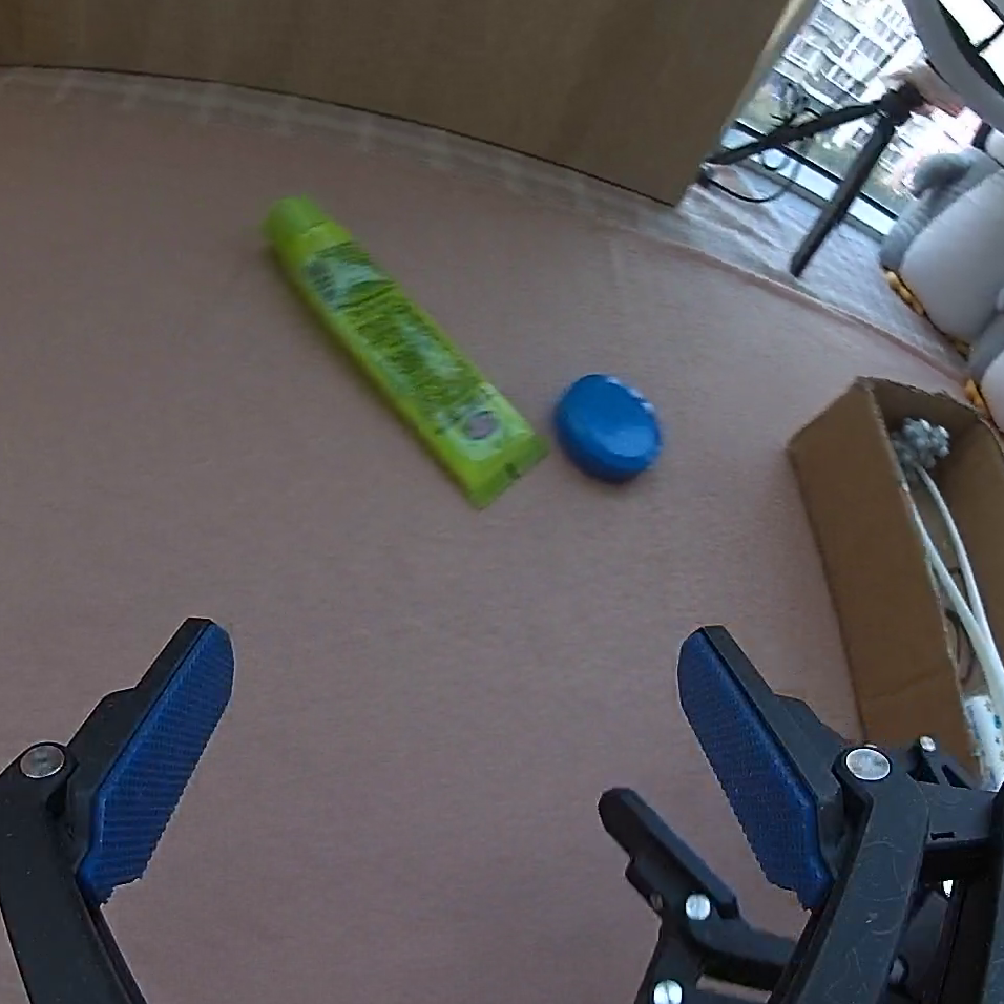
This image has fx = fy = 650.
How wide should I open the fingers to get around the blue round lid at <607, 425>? 4.8 centimetres
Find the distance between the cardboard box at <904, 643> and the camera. 23.2 centimetres
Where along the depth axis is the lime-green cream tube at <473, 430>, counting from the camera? 25.1 centimetres
